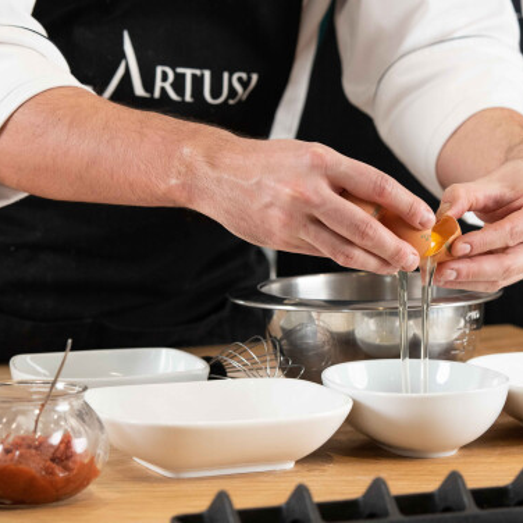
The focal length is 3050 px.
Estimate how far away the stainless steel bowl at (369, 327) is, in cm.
224.0
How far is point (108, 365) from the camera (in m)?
2.293
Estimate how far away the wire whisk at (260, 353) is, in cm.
226.7
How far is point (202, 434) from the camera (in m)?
2.060
